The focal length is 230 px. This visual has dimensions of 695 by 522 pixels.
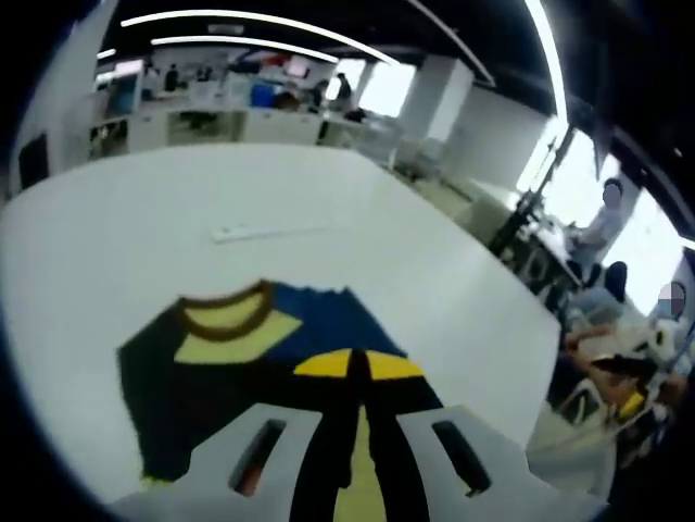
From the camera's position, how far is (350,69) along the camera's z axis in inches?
185.74

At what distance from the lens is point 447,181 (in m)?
4.404

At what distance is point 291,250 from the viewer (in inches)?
15.40

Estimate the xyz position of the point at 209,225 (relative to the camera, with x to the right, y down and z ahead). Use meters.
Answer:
(-0.274, -0.055, 0.365)

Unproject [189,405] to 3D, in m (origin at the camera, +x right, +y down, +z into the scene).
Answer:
(-0.167, 0.151, 0.148)

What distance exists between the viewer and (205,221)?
0.370 meters

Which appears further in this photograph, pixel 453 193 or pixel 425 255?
pixel 453 193

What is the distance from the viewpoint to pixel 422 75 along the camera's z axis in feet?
10.554

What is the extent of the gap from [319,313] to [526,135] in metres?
4.934

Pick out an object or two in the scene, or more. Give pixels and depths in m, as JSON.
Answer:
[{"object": "garment", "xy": [217, 359], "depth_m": 0.205}, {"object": "pale strip", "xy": [244, 231], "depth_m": 0.388}]

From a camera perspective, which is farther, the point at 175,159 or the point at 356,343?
the point at 175,159

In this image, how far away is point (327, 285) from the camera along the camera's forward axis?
0.357 meters

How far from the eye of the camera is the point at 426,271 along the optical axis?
475mm

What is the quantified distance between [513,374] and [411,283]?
10.86 inches

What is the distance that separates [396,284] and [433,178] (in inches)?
131.28

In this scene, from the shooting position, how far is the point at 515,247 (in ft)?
6.751

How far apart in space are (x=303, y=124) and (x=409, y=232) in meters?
2.027
